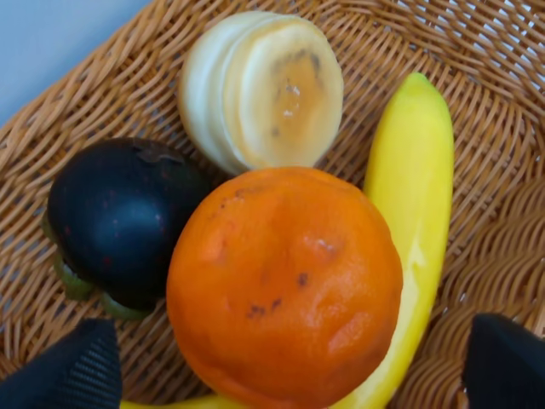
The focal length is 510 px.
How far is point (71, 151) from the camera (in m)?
0.205
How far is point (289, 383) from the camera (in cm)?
13.4
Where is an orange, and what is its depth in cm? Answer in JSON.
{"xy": [284, 285], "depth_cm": 13.3}
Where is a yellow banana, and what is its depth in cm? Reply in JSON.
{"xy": [410, 175], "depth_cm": 20.0}
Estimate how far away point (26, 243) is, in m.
0.210
